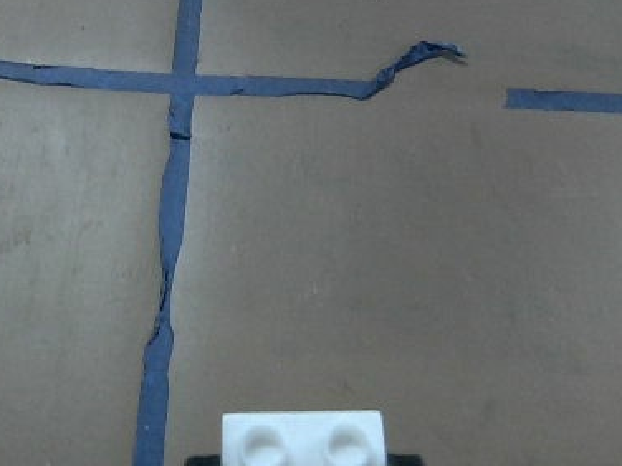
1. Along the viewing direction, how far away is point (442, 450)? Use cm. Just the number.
26.1
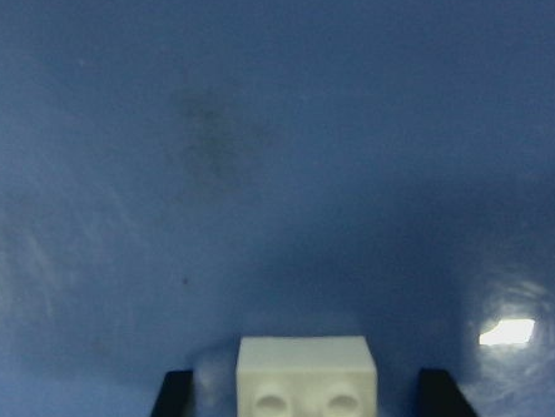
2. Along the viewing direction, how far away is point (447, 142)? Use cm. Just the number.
15.0
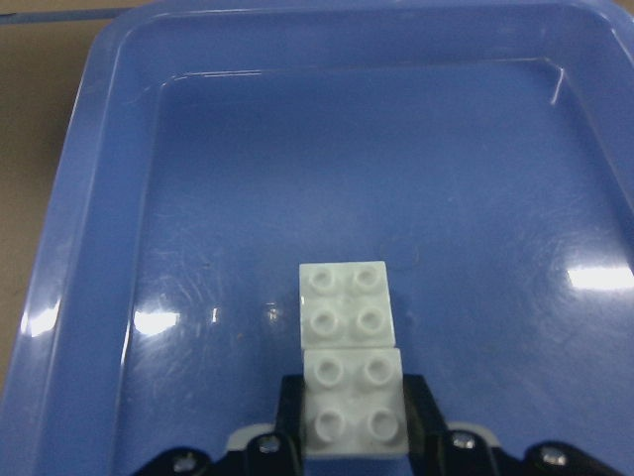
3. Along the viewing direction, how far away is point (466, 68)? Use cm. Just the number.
25.0
